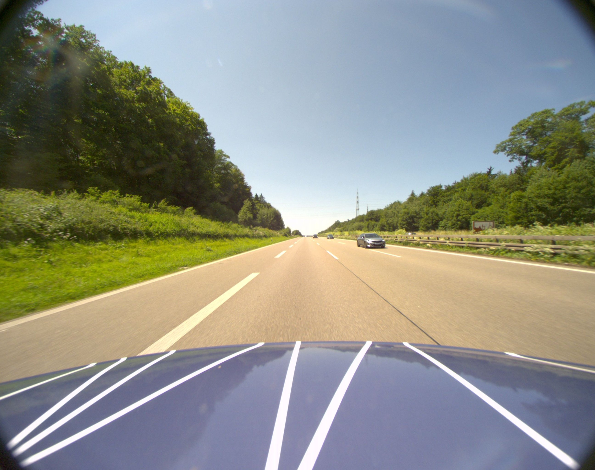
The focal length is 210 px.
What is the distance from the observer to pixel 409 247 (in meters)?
20.2

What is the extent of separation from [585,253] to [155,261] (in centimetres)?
1976

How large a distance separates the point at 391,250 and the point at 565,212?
126ft

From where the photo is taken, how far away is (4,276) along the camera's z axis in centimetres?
697

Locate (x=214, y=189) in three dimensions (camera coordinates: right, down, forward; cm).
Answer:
(-2585, -1460, 6416)

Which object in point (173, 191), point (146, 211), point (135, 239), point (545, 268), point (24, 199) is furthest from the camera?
point (173, 191)

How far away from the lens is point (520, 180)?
69.9 meters

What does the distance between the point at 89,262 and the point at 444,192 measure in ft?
320

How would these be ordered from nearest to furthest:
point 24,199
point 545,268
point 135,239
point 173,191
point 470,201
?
point 545,268, point 24,199, point 135,239, point 173,191, point 470,201

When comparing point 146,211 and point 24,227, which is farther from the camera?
point 146,211

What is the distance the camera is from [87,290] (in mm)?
6521

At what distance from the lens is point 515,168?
2772 inches

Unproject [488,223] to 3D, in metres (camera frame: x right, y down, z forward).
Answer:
(34.56, -2.44, 37.99)

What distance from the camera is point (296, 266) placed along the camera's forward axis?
10808 mm

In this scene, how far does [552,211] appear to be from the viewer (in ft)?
112

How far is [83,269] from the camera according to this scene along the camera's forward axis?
362 inches

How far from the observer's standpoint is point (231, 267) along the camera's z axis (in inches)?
449

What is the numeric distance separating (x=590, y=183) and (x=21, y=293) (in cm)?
6027

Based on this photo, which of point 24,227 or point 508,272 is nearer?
point 508,272

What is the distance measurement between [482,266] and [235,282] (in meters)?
10.5

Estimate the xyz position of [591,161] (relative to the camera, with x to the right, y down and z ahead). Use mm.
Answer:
(47507, -12214, 33883)

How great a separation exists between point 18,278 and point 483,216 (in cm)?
6536

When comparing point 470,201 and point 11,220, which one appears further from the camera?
point 470,201
